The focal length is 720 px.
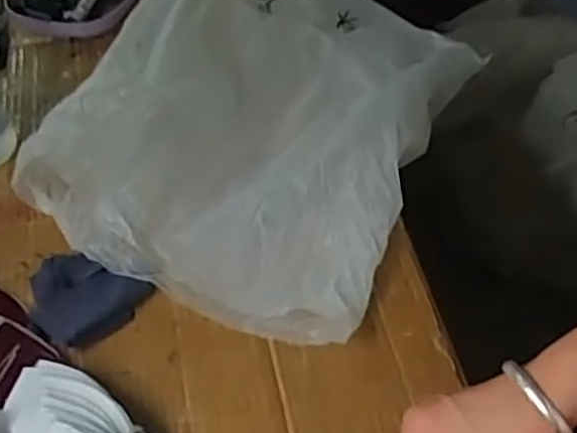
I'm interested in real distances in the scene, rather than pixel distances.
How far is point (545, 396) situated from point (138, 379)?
30.1 cm

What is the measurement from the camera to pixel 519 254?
1395 millimetres

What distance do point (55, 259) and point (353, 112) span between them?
314mm

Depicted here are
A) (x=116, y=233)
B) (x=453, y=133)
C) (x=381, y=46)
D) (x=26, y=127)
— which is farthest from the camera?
(x=453, y=133)

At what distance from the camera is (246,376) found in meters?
0.55

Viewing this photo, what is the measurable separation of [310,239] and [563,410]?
265mm

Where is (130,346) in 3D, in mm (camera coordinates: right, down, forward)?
(-125, 103, 565)

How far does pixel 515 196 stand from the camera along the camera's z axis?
1564 mm

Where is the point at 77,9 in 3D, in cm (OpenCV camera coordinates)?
(-23.3, -22.8, 78.8)

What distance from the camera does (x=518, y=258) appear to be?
4.580 ft

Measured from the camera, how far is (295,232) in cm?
60.5

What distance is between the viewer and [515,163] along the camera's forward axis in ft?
5.05

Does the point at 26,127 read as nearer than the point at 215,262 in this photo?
No

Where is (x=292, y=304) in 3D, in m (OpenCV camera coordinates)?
(0.003, 0.070, 0.572)

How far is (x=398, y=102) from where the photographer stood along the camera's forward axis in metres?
0.71

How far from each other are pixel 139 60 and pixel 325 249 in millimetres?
242

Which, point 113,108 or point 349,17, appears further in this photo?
point 349,17

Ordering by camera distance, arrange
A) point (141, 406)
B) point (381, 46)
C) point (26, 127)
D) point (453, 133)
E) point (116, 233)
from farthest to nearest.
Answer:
point (453, 133) > point (381, 46) > point (26, 127) > point (116, 233) > point (141, 406)

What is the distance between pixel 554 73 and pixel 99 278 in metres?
1.21

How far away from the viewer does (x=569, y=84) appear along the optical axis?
4.980 ft

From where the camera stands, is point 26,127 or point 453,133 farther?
point 453,133

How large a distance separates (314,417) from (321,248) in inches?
5.52

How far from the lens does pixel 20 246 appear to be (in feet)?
2.06
